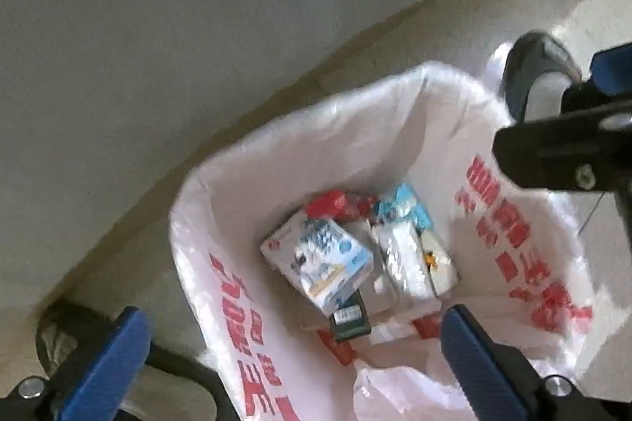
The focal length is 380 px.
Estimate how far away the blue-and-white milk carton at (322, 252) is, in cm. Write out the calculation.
Actual size ≈ 6.7 cm
Edge pixels: (292, 285), (345, 229)
Size in the image = sqrt((345 - 292)^2 + (285 - 229)^2) = 77 px
Depth = focal length * actual size / size in the image = 380 * 6.7 / 77 = 33.1 cm
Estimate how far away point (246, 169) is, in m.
0.224
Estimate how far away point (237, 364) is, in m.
0.191
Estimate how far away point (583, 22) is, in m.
0.487
